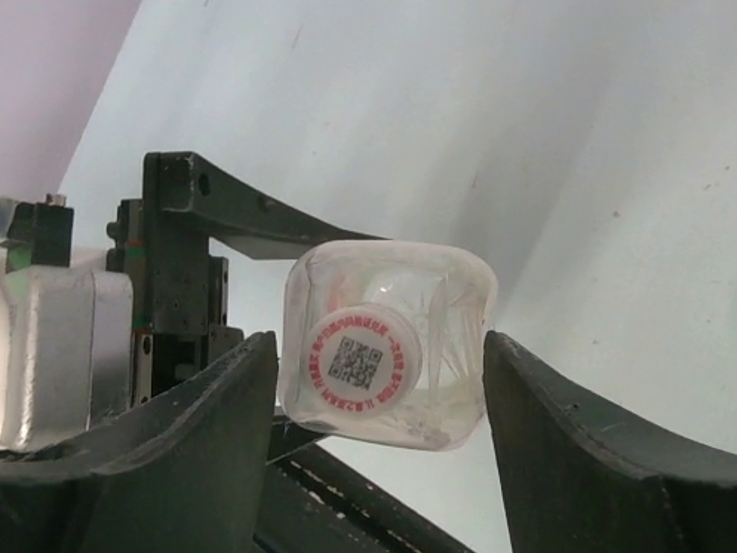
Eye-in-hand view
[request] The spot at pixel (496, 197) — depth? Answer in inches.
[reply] Estimated at 16.8 inches.
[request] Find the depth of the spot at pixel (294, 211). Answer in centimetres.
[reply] 23.9 centimetres or so.
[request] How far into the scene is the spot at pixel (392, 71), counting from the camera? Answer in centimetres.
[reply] The camera is 49.1 centimetres from the spot at pixel (392, 71).
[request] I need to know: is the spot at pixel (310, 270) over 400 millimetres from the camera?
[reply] No
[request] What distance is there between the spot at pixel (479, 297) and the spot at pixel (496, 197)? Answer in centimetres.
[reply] It's about 24.6 centimetres.
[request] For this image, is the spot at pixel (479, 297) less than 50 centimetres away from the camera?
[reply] Yes
